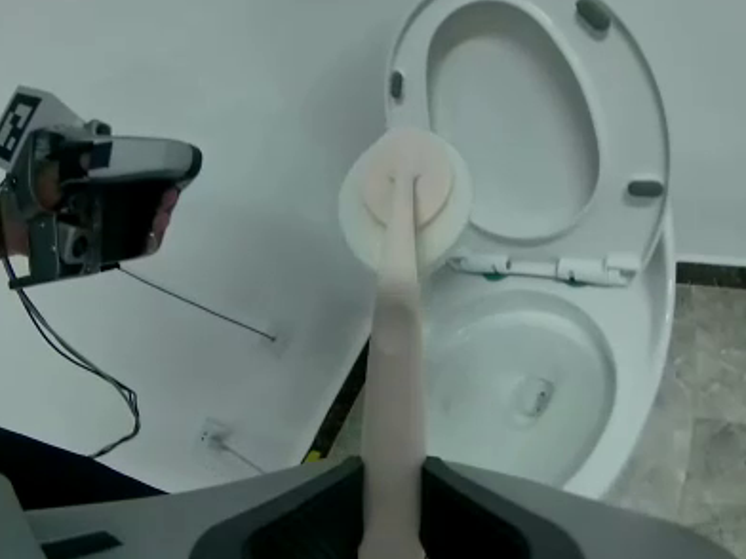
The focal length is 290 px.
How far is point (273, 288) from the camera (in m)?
0.822
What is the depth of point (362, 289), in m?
1.078
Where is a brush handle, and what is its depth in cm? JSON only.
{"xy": [389, 556], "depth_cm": 9.6}
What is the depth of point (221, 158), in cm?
64.6
